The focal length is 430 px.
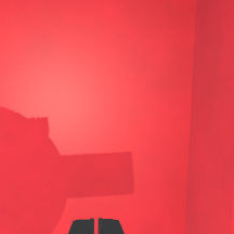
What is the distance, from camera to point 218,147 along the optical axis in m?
0.23

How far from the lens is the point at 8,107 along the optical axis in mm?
243

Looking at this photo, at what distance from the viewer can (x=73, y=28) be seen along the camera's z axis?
0.24 m

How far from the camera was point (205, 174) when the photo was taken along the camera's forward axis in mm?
248

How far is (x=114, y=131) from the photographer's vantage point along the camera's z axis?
25.9 centimetres

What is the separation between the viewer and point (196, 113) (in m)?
0.26
